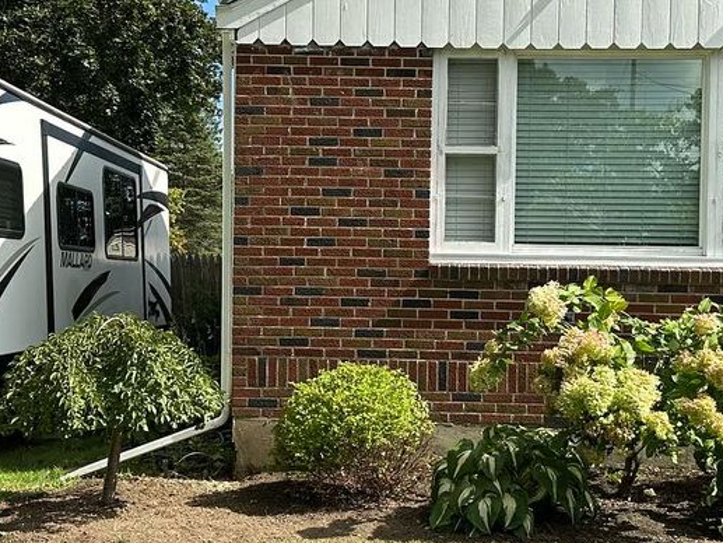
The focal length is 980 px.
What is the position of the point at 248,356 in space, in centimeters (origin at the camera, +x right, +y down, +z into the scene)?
(-75, 57, 662)

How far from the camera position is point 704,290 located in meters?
6.34

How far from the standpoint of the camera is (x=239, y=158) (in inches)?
263

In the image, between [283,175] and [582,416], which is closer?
[582,416]

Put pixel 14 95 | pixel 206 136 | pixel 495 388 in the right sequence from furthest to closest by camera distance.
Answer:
pixel 206 136, pixel 14 95, pixel 495 388

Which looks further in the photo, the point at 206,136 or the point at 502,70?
the point at 206,136

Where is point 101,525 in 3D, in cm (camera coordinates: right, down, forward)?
(-145, 142, 554)

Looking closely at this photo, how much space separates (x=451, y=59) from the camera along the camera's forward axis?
661 cm

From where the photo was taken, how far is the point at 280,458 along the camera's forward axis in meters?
5.82

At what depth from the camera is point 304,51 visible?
6.63 meters

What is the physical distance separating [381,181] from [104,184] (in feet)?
13.4

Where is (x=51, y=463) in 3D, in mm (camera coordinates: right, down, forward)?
(-2296, 1428, 7368)

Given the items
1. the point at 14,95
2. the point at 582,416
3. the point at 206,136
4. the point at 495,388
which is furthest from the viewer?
the point at 206,136

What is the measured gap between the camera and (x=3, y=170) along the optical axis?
24.0 feet

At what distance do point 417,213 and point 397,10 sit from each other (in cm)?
136

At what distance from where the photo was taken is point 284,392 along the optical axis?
21.6 ft

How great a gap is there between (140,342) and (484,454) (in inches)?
80.7

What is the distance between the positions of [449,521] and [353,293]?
1.86 metres

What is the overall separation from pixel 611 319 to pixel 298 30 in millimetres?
2880

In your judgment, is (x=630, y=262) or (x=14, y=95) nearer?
(x=630, y=262)

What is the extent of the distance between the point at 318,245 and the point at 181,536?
216cm

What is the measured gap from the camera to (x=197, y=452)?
276 inches

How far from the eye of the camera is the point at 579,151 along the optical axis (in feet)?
21.5
